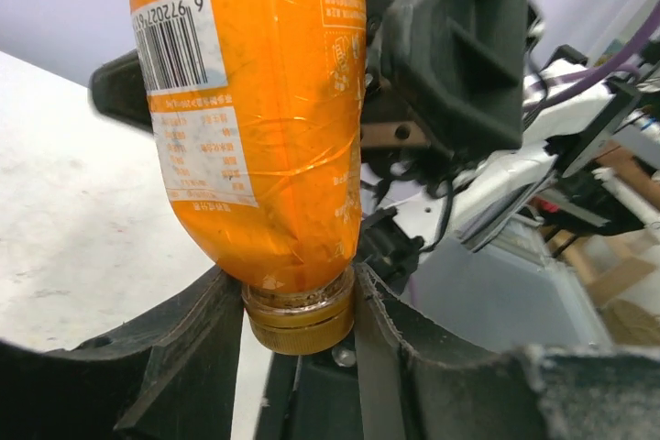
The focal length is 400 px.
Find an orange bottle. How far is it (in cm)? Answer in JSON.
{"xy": [251, 63], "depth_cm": 8.5}
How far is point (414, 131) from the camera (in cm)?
16.6
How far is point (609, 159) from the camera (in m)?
1.152
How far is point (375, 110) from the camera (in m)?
0.178
